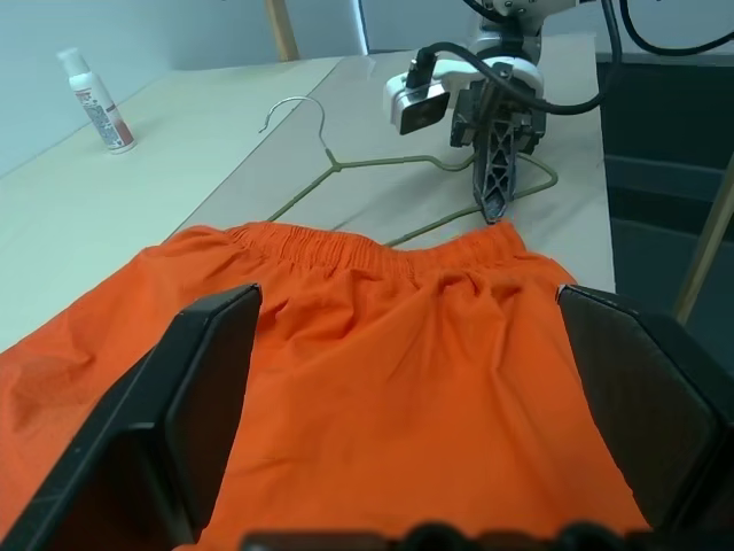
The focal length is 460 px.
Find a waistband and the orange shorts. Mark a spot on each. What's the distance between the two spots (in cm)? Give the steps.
Waistband: pixel (490, 246), depth ≈ 32.2 cm
Orange shorts: pixel (414, 396), depth ≈ 25.0 cm
Offset in the image plane ≈ 10.6 cm
Depth offset = 32.2 − 25.0 = 7.2 cm
Distance = √(offset in the image plane² + depth offset²) = √(10.6² + 7.2²) = 12.8 cm
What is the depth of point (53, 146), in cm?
73.5
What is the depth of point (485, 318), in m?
0.272
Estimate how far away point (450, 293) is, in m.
0.294
